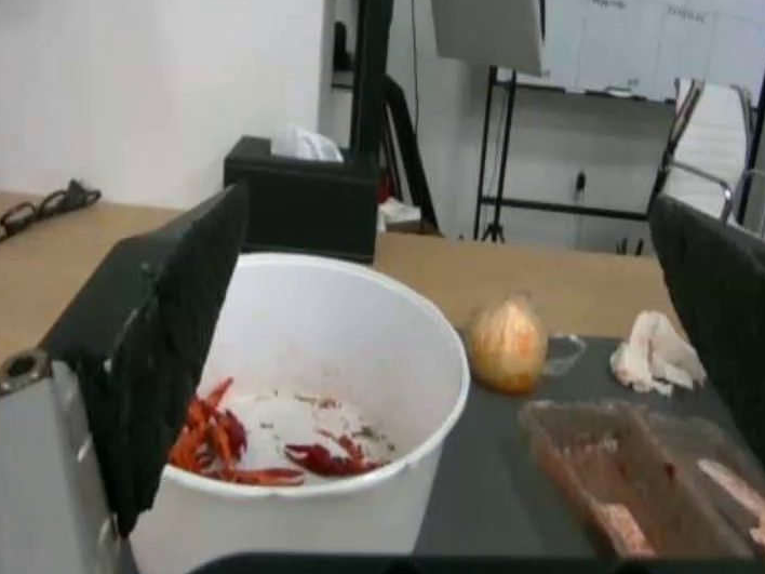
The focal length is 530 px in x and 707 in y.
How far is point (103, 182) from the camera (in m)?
0.774
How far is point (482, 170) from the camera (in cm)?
282.9
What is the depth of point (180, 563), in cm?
25.7
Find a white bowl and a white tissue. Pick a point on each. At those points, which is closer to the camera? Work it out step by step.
White bowl: pixel (322, 326), depth ≈ 43.8 cm
White tissue: pixel (294, 143), depth ≈ 72.3 cm
Compare the depths: 43.8 < 72.3
Answer: white bowl
